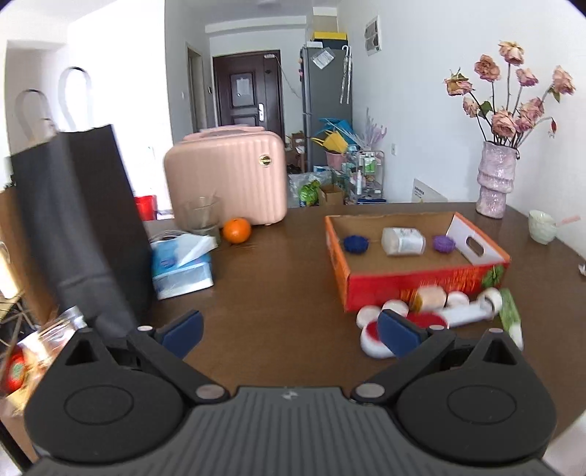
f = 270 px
Query: Let me know the depth of the orange-red cardboard box at pixel (421, 280). (Unit: mm)
Result: The distance from the camera to the orange-red cardboard box at pixel (421, 280) comes out to 383 mm.
Query: The white bottle at pixel (403, 241) is how far from the camera? (Unit: mm)
Result: From the viewpoint of this photo, the white bottle at pixel (403, 241) is 519 mm away.
Query: The surface at (238, 15) — depth? (Unit: mm)
Result: The surface at (238, 15) is at a depth of 2998 mm.
Query: Could you estimate how far the green bottle at pixel (511, 315) is from the camera? (Unit: mm)
Result: The green bottle at pixel (511, 315) sits 320 mm from the camera.
Query: Camera-to-black bag at pixel (77, 220) range? (Unit: mm)
Result: Judging by eye, the black bag at pixel (77, 220) is 259 mm from the camera.
Query: Compute the depth difference, the pink case at pixel (227, 179) minus the tissue pack at pixel (181, 264). (Unit: mm)
Result: The offset in depth of the pink case at pixel (227, 179) relative to the tissue pack at pixel (181, 264) is 169 mm.
